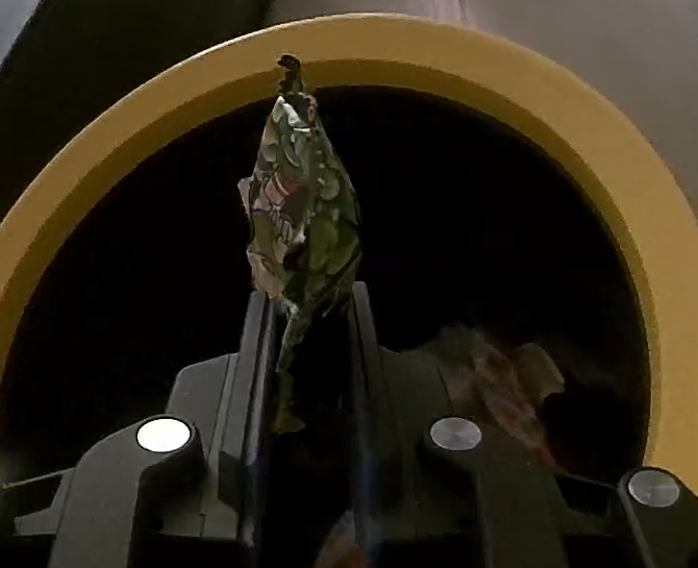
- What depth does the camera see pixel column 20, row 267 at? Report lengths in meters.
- ~0.238 meters
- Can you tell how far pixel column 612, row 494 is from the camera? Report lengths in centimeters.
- ~7.5 centimeters
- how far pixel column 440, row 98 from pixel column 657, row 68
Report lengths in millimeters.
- ~679 millimeters
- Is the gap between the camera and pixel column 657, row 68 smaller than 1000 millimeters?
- yes
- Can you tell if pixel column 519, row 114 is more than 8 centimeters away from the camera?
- yes
